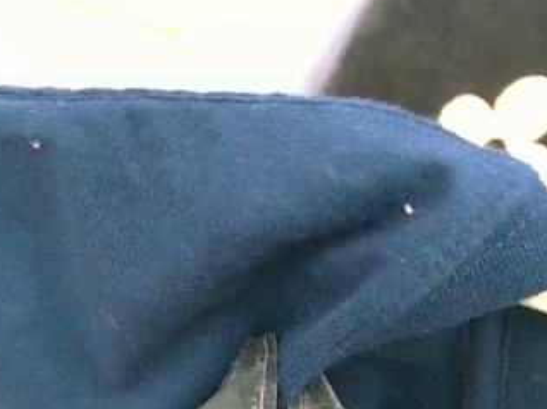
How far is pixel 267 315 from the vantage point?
0.428 feet

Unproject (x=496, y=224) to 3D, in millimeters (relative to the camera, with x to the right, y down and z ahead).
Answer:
(37, 3, 111)

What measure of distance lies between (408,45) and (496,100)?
0.10m

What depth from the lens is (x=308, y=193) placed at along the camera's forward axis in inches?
4.86

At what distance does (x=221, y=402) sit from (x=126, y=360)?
1.65 inches

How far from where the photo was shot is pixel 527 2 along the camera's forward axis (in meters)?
0.51

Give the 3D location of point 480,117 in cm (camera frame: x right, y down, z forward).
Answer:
(15.3, -6.3, 50.3)

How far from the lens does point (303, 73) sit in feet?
2.52

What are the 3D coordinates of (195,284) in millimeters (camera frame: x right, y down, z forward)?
(-15, 16, 132)

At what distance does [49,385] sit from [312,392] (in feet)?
0.22

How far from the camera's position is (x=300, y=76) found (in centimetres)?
76.7

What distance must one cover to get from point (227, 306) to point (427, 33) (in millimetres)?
473

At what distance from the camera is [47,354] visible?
148mm

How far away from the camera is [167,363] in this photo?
0.447 feet

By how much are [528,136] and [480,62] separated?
0.07 meters

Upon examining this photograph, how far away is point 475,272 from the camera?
111 millimetres

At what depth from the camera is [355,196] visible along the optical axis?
4.74 inches
